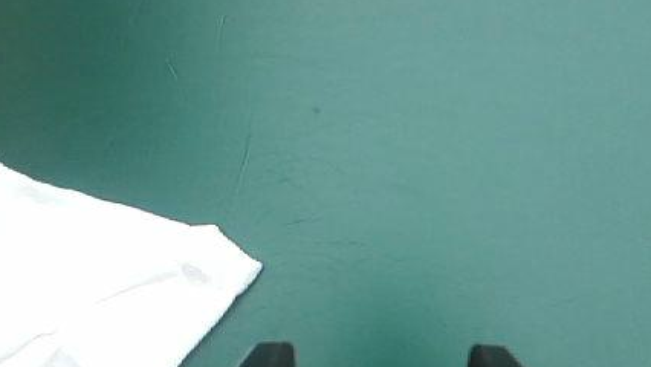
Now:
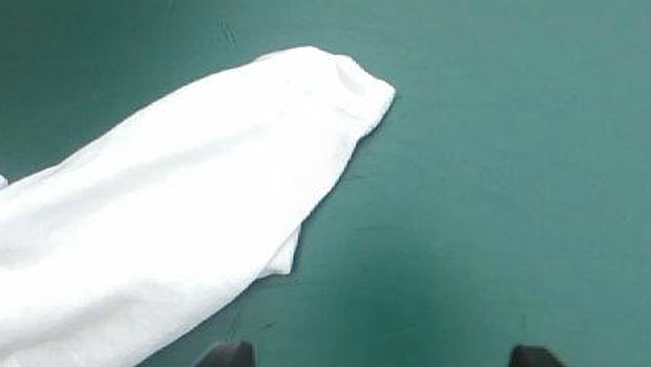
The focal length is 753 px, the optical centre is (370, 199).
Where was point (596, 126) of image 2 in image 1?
[483, 125]
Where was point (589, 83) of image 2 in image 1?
[474, 90]
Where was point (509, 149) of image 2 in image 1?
[412, 149]
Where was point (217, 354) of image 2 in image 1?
on the gripper
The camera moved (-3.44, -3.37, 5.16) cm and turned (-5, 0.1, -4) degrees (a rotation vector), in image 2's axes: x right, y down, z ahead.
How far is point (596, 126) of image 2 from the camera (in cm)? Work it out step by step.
Same point in image 1: (483, 125)
Lens distortion: small
Without the rotation = (483, 125) rotated by (5, -0.1, 4) degrees = (490, 66)
Parallax in x = 490 - 596 = -106 px
Pixels from centre = 490 - 370 = 120 px
Depth = (focal length * move right - pixels from centre * move ahead) / parallax = (753 * (-3.44) - 120 * 5.16) / (-106) = (-2590.32 - 619.2) / (-106) = -3209.52 / (-106) = 30.3 cm
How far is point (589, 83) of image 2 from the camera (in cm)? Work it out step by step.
Same point in image 1: (474, 90)
Lens distortion: small
Without the rotation = (474, 90) rotated by (5, -0.1, 4) degrees = (484, 30)
Parallax in x = 484 - 589 = -105 px
Pixels from centre = 484 - 370 = 114 px
Depth = (focal length * move right - pixels from centre * move ahead) / parallax = (753 * (-3.44) - 114 * 5.16) / (-105) = (-2590.32 - 588.24) / (-105) = -3178.56 / (-105) = 30.3 cm
